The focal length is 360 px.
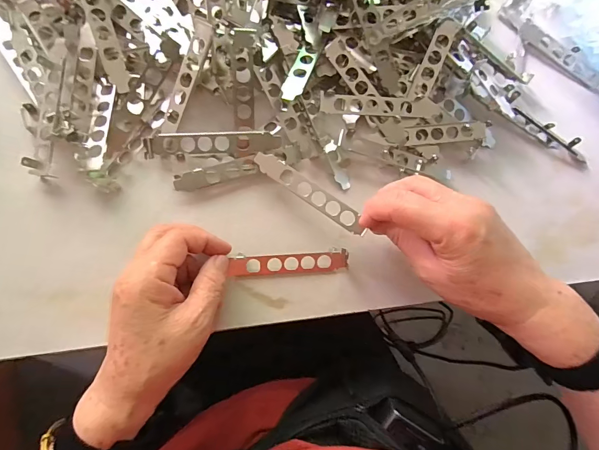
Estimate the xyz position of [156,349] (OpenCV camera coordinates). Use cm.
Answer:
(-9.8, 8.5, 24.4)

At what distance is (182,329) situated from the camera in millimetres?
252

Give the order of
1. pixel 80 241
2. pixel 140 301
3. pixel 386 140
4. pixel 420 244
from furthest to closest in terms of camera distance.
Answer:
pixel 386 140 > pixel 80 241 > pixel 420 244 > pixel 140 301

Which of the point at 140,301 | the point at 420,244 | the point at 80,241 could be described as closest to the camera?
the point at 140,301

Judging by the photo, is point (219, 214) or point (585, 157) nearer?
point (219, 214)

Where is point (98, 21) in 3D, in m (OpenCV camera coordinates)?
(-0.183, -0.185, 0.330)

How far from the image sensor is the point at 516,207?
0.369 metres

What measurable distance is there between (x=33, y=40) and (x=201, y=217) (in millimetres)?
219

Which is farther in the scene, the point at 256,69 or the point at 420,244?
the point at 256,69

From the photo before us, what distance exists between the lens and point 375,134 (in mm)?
361

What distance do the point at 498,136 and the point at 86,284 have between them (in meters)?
0.433

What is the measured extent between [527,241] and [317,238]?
21.6cm

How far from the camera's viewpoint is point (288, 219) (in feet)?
1.134

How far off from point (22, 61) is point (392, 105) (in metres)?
0.340

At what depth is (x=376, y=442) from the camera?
31.0 centimetres

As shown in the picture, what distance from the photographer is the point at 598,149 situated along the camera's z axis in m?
0.392

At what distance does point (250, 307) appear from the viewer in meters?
0.322

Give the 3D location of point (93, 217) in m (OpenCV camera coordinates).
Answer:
(-0.183, -0.006, 0.321)

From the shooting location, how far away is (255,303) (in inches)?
12.75

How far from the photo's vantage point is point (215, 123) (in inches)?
13.79

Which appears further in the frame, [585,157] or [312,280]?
[585,157]

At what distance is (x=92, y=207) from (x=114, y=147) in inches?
2.26

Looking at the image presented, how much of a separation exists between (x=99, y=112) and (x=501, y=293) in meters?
0.367
